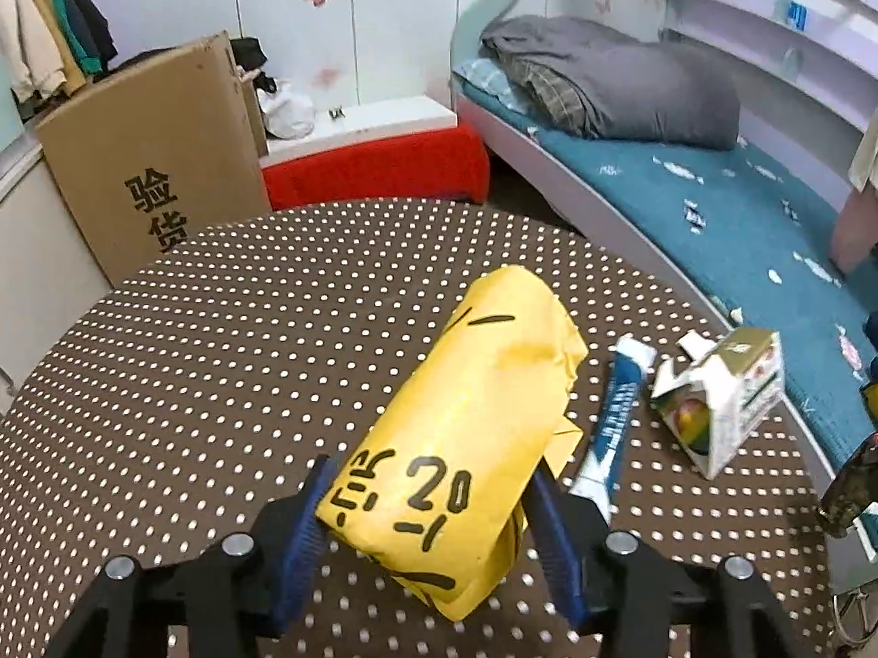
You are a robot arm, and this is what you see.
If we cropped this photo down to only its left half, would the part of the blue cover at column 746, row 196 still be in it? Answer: No.
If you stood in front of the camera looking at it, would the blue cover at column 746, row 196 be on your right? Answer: No.
